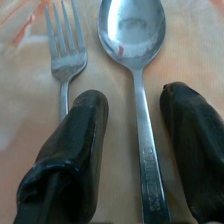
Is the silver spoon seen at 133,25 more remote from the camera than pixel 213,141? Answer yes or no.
yes
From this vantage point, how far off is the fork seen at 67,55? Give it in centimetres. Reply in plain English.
Maybe 13.4 centimetres.
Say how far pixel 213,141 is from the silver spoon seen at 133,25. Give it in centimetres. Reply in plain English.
9.0 centimetres
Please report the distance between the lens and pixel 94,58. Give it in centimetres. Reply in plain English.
Close to 12.9 centimetres.
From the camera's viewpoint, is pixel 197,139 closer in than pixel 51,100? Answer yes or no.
yes
